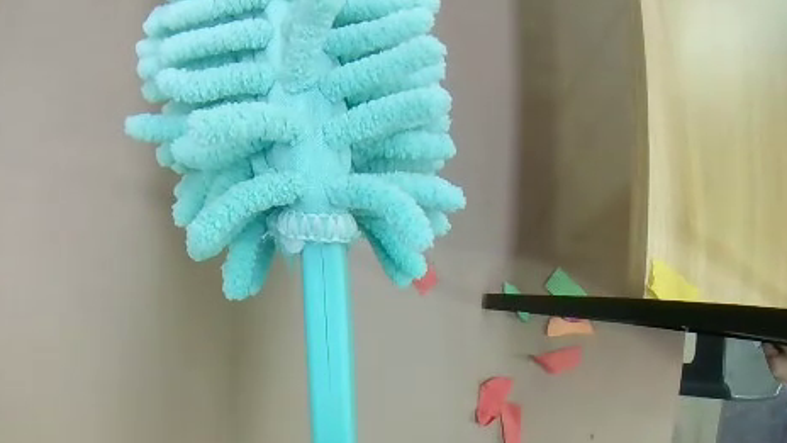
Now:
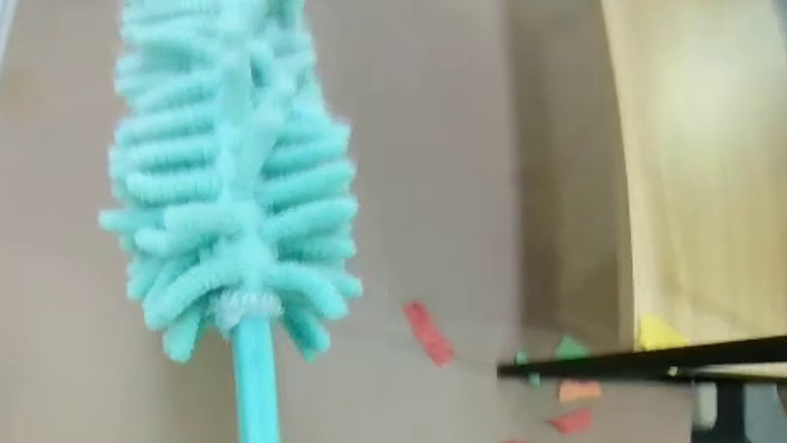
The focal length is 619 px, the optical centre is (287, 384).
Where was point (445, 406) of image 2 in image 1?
[423, 336]
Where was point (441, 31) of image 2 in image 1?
out of view
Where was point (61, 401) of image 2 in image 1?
[5, 319]
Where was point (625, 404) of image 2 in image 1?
[615, 346]
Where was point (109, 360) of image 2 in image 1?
[57, 275]
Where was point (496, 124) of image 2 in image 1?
[496, 34]
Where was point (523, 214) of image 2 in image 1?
[520, 133]
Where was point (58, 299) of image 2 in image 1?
[3, 207]
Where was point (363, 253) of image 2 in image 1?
hidden
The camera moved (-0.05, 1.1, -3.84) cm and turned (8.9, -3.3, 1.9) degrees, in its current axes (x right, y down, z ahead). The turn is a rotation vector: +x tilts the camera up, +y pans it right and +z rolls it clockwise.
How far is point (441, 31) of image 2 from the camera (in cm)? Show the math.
Match in image 1: out of view, so can't triangulate
Depth: about 41.9 cm
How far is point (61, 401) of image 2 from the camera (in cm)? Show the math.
Match in image 1: (5, 319)
Lens distortion: too large to triangulate
Depth: about 43.0 cm
